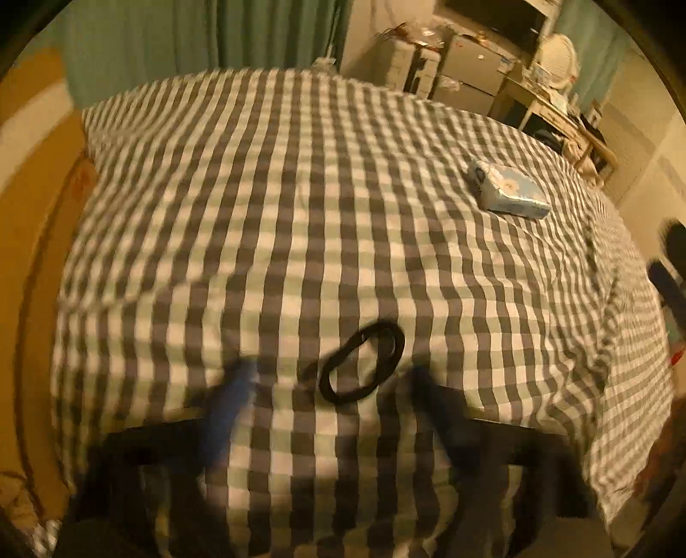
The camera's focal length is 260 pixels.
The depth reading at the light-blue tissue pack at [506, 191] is 0.16m.
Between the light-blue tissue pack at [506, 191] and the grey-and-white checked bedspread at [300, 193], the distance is 0.15m.
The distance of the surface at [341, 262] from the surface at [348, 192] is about 0.05m.
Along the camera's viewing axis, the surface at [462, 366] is 0.11m out.
